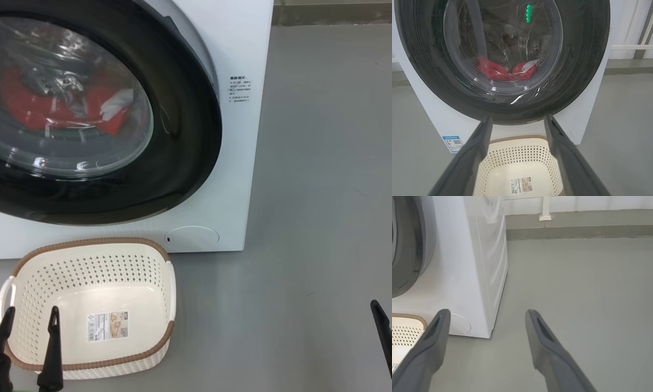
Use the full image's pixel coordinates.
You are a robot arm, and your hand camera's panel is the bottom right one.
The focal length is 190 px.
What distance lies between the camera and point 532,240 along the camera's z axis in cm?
111.7

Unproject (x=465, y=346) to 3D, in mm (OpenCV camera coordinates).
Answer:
(-175, 166, 577)

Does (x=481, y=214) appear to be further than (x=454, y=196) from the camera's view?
Yes

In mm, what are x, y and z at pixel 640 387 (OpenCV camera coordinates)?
(265, 212, 497)

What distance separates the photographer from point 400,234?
31.4 cm

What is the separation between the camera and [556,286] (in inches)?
31.20

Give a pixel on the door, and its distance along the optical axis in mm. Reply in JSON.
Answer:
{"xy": [416, 241], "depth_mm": 316}

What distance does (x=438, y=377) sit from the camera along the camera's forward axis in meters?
0.498

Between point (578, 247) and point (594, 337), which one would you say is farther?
point (578, 247)

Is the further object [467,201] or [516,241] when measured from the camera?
[516,241]

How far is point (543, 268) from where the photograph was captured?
2.907 feet

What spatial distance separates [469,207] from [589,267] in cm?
66.1

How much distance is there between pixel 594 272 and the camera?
0.852 metres

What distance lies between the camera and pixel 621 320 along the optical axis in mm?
654

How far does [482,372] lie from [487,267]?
0.287m

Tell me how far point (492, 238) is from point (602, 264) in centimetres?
56.1

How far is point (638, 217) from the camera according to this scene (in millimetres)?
1098

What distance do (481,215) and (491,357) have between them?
0.389m
